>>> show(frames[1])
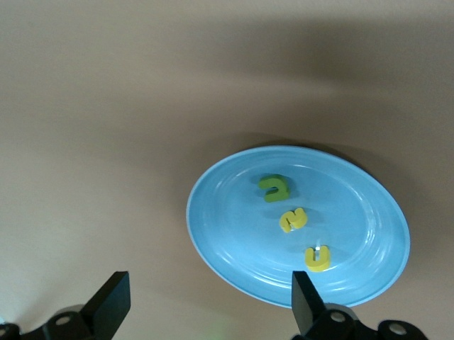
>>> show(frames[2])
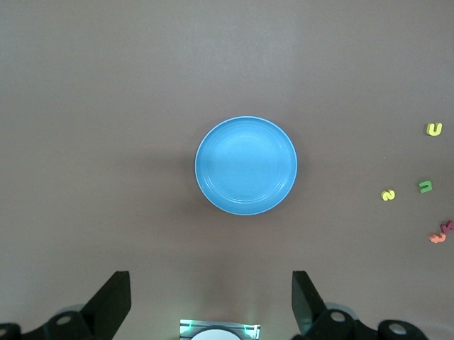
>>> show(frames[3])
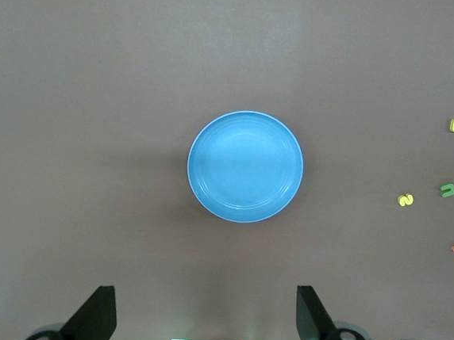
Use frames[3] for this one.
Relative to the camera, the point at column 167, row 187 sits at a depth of 55.6 centimeters.
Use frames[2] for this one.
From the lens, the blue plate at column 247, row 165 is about 54.7 centimeters away.
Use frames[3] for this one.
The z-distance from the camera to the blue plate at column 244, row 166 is 54.1 centimeters.
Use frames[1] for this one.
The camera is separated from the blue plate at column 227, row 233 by 28.6 centimeters.
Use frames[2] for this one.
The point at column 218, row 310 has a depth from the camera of 64.7 centimeters.
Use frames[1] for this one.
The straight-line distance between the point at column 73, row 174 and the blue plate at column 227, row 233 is 19.5 centimeters.
